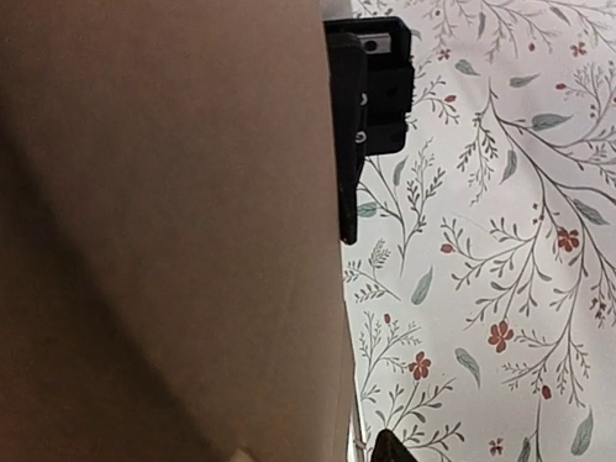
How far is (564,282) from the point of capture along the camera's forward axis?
22.1 cm

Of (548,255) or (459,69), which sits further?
(459,69)

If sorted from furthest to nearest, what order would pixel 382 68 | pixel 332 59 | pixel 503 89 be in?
1. pixel 503 89
2. pixel 382 68
3. pixel 332 59

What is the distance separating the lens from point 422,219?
12.66 inches

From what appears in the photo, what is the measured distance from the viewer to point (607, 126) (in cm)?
22.3

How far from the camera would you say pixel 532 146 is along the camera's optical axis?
265mm

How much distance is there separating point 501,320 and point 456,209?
0.091 meters

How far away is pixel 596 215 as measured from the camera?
8.54 inches

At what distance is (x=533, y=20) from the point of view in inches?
11.30

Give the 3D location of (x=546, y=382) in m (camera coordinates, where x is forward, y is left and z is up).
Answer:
(0.210, -0.141, -0.087)

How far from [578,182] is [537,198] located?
3.1 centimetres

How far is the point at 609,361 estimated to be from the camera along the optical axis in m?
0.186

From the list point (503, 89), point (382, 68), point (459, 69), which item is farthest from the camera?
point (459, 69)

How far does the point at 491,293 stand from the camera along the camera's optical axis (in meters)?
0.258

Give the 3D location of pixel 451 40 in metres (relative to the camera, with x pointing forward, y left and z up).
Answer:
(0.354, -0.136, 0.178)

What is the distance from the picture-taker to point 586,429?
180mm

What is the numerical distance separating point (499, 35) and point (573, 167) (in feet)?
0.480

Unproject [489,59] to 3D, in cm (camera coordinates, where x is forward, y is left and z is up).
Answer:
(31.3, -15.4, 14.3)

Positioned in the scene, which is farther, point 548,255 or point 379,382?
point 379,382

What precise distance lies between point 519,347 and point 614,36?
0.755ft

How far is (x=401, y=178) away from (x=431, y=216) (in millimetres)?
51

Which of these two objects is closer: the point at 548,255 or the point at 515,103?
the point at 548,255

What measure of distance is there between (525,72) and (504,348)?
206 mm
